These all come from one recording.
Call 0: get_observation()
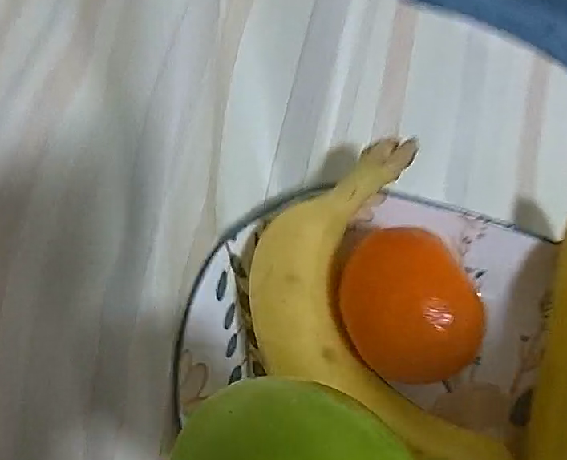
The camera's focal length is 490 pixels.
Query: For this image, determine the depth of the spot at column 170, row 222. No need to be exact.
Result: 19 cm
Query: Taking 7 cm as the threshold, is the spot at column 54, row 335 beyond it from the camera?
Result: yep
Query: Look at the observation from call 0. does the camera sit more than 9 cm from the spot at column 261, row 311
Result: yep
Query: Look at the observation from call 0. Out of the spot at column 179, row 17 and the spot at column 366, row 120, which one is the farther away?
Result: the spot at column 366, row 120
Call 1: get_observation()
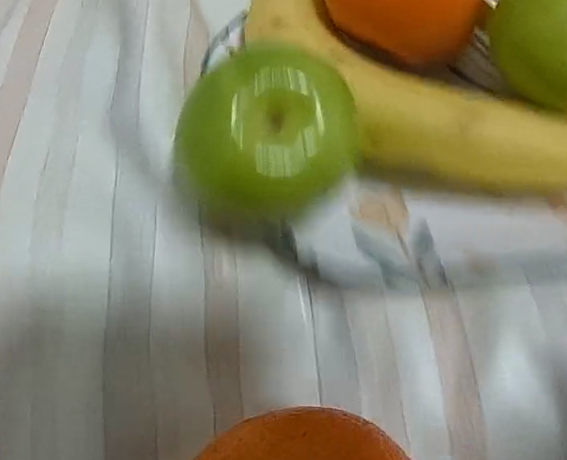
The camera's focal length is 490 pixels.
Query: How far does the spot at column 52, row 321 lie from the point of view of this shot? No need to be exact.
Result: 16 cm
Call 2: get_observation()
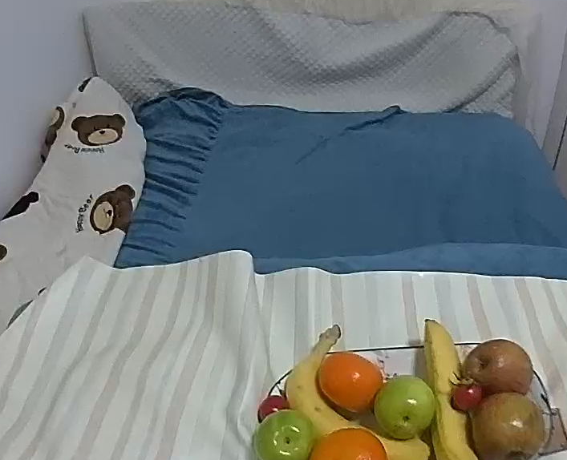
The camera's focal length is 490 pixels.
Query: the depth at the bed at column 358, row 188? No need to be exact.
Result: 130 cm
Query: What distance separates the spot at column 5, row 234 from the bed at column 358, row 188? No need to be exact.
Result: 91 cm
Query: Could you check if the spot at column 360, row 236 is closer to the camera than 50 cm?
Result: nope
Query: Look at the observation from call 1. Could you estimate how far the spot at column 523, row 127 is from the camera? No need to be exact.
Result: 15 cm
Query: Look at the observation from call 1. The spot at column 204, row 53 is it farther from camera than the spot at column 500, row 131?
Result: yep
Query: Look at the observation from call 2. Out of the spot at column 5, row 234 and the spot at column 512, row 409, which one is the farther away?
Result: the spot at column 5, row 234
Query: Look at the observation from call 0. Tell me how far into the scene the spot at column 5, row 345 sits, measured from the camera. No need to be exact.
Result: 16 cm
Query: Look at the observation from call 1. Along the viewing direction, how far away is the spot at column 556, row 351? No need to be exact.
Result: 15 cm
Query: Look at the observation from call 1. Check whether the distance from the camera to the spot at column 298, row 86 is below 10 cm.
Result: nope
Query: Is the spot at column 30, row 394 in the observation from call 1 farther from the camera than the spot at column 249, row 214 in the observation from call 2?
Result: nope
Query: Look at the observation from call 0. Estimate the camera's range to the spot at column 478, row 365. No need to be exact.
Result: 21 cm
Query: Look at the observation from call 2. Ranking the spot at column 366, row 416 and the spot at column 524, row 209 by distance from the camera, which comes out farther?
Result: the spot at column 524, row 209
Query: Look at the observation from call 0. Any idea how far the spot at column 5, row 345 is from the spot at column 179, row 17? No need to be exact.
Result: 14 cm
